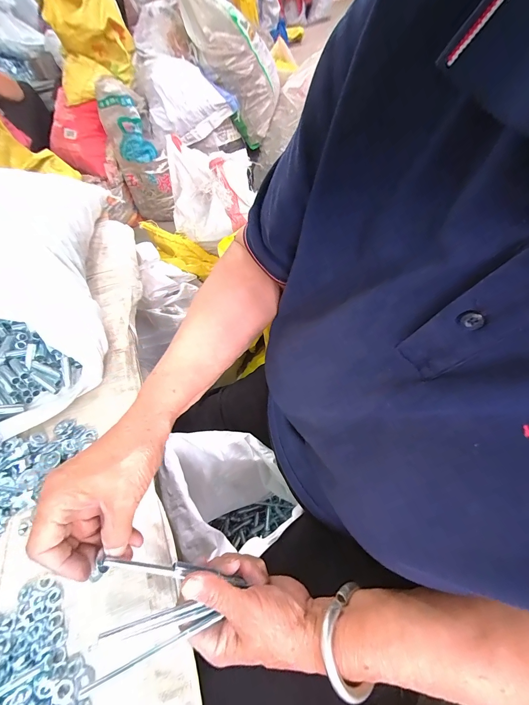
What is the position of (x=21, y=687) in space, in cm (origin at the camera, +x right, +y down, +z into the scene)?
(-20.0, 27.5, 24.9)

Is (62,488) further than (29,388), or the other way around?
(29,388)

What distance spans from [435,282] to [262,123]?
1.626 metres

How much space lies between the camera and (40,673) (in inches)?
10.08

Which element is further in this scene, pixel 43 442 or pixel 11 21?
pixel 11 21

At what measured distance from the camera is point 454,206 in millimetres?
161

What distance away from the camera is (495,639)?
0.727 feet

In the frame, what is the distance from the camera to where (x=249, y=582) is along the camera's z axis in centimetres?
28.9

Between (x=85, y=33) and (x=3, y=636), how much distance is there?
1.763 metres

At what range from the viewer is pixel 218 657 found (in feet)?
0.828

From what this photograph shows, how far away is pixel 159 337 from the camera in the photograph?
749mm

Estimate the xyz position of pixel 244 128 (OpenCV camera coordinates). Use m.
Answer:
(-0.099, -1.087, 1.473)

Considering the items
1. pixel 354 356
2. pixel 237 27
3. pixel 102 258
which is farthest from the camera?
pixel 237 27

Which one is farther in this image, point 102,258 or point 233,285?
point 102,258

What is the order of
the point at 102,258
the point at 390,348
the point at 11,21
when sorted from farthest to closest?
1. the point at 11,21
2. the point at 102,258
3. the point at 390,348

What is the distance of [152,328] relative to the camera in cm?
72.7

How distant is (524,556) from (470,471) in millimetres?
49

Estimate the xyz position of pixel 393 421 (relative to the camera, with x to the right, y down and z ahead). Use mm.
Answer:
(92, 49, 215)

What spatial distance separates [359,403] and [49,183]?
0.743 meters

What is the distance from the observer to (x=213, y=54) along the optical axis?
4.008ft

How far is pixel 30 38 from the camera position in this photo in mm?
1647

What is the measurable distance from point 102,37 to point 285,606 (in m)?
1.860

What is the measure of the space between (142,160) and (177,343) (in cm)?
135.7
